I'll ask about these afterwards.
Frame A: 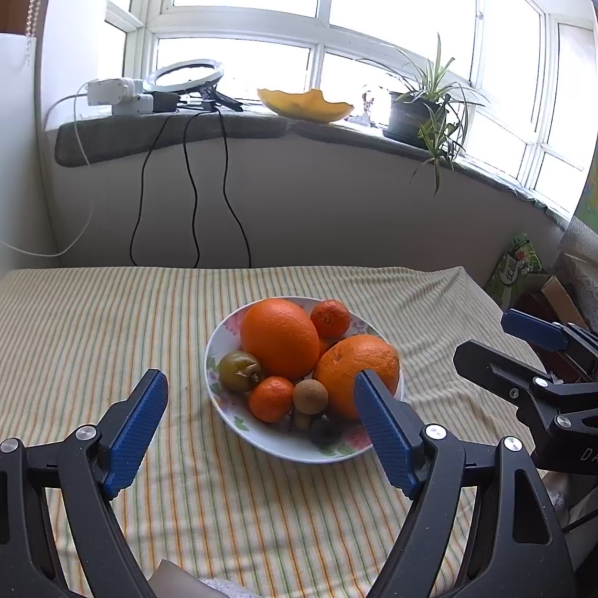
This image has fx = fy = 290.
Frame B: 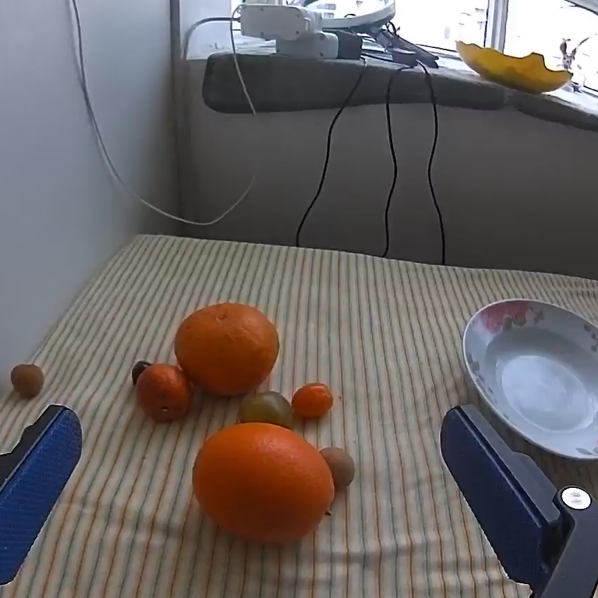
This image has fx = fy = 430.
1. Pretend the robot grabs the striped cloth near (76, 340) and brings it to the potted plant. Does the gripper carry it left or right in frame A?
Right.
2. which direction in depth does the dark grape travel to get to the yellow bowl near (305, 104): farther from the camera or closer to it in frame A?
Farther.
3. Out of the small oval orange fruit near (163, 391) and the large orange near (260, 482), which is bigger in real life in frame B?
The large orange.
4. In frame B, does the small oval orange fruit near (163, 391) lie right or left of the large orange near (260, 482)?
Left.
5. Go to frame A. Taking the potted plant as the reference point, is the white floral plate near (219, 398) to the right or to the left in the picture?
Left.
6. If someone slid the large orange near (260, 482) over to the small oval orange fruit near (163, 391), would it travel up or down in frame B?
Up.
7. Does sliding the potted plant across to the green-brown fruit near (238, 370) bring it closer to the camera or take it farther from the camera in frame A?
Closer.
